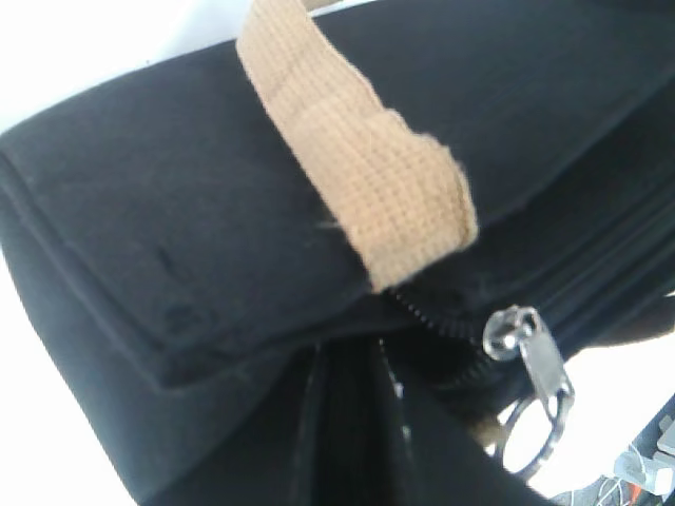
measured depth of the point at [372, 413] (centimeters): 9.5
the point at [291, 421] to the point at [249, 466] straight line (centimeters): 1.3
d(the point at [427, 448], the point at [280, 434]) (centimeters): 2.2
distance between the point at [427, 445] and the point at [372, 413] (centimeters): 2.1
the point at [249, 466] distance from lens (centimeters): 6.9
camera range to the point at [421, 419] (centimeters): 8.3
